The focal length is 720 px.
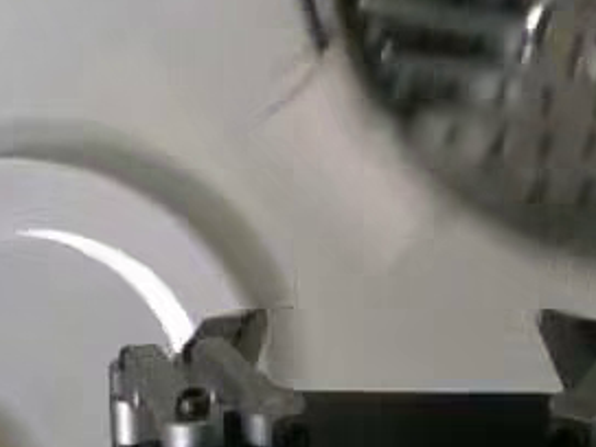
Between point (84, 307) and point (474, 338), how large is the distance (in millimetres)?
270

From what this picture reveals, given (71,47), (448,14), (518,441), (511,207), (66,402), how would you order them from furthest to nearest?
(66,402) > (71,47) > (448,14) > (511,207) > (518,441)

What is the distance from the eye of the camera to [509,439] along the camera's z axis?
149mm

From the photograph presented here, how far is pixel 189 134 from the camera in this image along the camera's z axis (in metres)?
0.48

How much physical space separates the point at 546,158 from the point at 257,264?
0.738 feet

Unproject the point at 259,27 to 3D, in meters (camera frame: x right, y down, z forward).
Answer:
(-0.025, -0.129, 0.466)

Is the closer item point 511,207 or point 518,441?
point 518,441

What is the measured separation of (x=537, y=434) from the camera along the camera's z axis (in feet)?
0.49

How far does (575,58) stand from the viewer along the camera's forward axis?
333 mm

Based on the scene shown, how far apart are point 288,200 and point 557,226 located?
0.23 m

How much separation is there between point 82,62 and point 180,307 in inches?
6.70

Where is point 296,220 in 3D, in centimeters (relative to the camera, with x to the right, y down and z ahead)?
(0.1, -0.3, 49.4)

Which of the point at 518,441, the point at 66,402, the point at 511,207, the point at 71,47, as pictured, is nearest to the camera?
the point at 518,441

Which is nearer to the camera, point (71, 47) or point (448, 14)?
point (448, 14)

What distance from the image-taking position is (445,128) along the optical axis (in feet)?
1.08

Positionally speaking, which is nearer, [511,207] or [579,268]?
[511,207]

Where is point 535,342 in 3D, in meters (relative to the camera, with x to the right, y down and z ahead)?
(0.176, 0.088, 0.525)

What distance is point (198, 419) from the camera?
0.15 metres

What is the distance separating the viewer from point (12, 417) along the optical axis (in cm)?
50.4

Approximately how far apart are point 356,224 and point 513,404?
0.34 metres

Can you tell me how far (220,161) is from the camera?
48.2 cm

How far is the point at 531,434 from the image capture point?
0.15 metres

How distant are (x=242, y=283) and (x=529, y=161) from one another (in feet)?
0.76
